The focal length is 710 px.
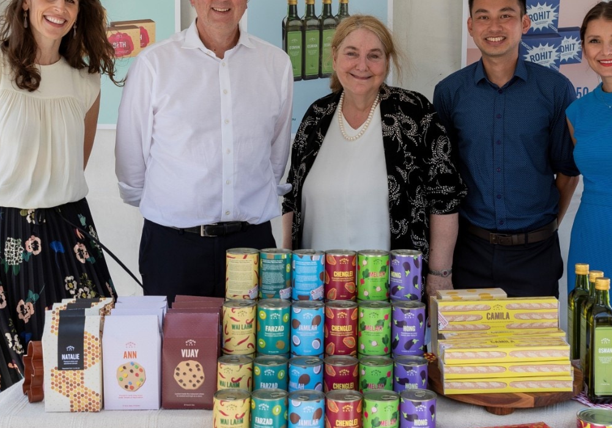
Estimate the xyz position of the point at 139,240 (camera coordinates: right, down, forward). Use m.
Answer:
(-0.79, 0.13, 3.40)

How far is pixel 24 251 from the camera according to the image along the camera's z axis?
2394 millimetres

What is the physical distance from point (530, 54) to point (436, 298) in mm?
2001

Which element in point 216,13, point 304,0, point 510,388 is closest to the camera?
point 510,388

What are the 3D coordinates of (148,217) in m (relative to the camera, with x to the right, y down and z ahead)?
(-0.58, 0.01, 2.67)

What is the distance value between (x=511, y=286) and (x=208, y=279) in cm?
122

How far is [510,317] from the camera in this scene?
5.79 feet

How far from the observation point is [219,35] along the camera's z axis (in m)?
2.67

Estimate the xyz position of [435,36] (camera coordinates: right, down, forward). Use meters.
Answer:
(0.62, -0.84, 3.38)

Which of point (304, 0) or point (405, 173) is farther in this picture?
point (304, 0)

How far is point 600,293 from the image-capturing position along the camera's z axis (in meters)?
1.70

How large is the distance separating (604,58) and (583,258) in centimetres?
75

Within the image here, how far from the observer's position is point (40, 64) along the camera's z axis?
257cm

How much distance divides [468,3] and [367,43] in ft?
2.91

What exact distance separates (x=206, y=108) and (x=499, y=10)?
1229mm

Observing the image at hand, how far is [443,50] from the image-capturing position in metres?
3.39

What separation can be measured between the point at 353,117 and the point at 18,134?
1.21 metres

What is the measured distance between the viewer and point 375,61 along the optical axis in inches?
106

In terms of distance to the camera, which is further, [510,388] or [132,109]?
[132,109]

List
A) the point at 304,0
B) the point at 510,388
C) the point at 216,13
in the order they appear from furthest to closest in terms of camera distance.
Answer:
1. the point at 304,0
2. the point at 216,13
3. the point at 510,388

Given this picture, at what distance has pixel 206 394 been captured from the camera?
1.63 m

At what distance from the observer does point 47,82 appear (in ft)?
8.31

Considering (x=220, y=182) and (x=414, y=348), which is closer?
(x=414, y=348)
